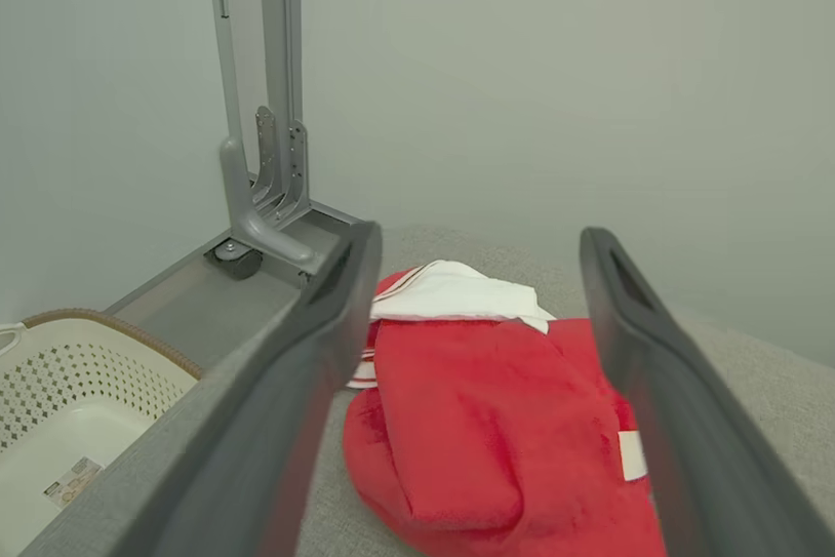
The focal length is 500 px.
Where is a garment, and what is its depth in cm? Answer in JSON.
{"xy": [480, 438], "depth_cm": 23.2}
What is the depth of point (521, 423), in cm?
24.2
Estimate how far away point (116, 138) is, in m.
0.588
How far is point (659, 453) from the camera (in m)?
0.067
